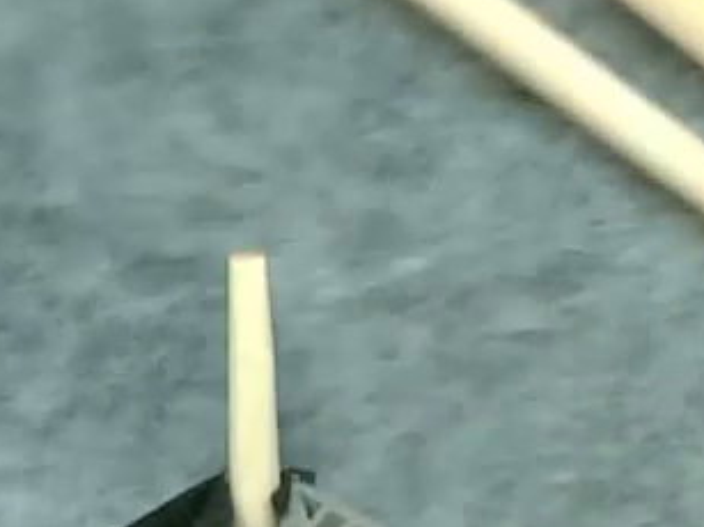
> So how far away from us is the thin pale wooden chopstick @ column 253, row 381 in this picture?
12.1 centimeters.
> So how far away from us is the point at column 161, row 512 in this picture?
11.9 centimeters.
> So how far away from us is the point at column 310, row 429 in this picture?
12.3 centimeters.
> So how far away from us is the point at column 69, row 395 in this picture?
12.2 centimeters.
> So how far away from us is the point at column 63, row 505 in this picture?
12.5 centimeters.
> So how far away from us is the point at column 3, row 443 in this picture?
12.3 centimeters.
